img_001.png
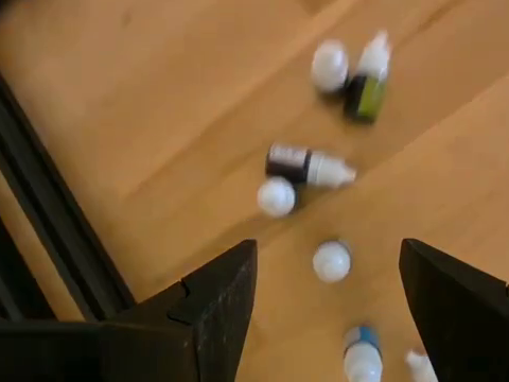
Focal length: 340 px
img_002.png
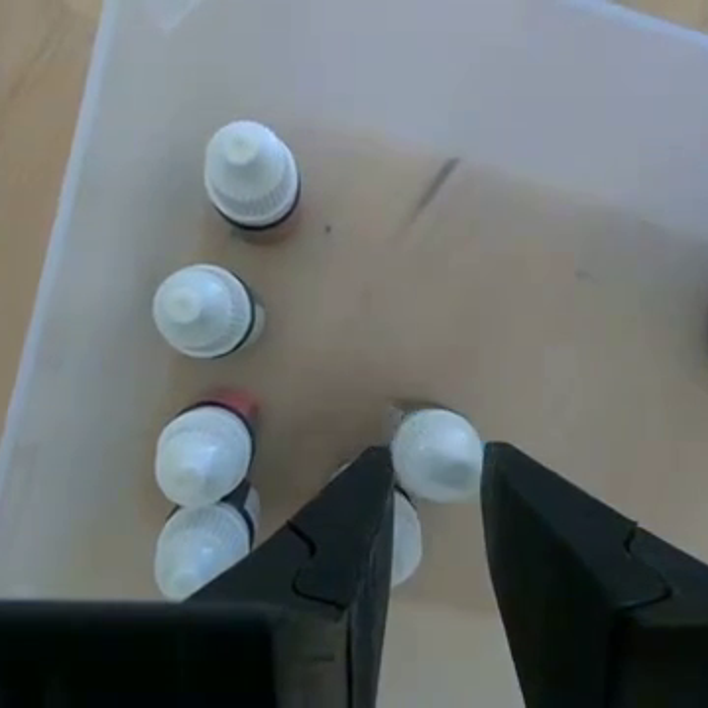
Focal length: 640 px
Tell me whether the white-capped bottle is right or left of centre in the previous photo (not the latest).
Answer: right
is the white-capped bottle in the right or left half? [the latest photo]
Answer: left
